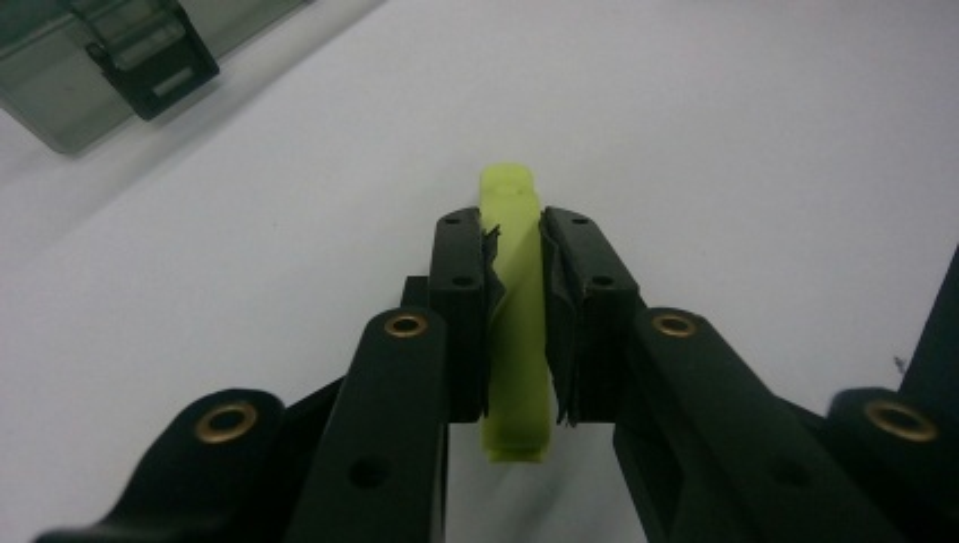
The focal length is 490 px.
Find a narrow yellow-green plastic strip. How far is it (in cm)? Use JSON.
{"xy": [512, 306], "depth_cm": 9.7}
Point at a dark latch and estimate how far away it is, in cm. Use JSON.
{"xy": [145, 53], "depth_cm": 13.4}
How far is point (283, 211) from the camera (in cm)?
13.5
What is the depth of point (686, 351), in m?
0.069
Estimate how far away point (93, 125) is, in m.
0.143
